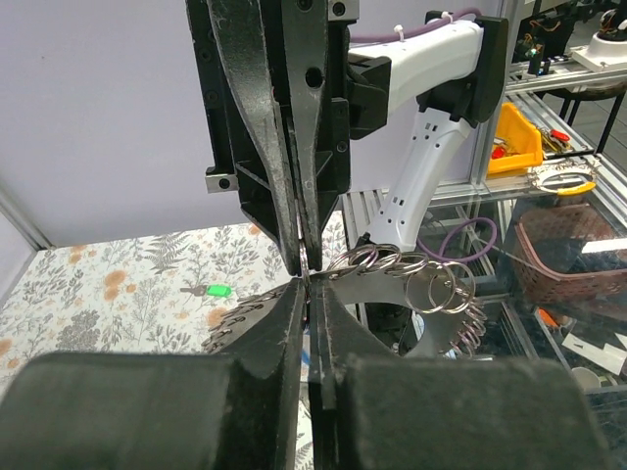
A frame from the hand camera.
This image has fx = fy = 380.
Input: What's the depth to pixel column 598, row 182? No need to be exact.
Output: About 0.80 metres
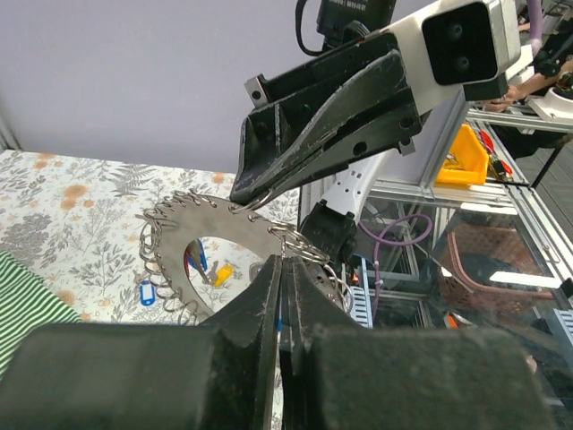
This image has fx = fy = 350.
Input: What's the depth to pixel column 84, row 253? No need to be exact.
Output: About 0.62 metres
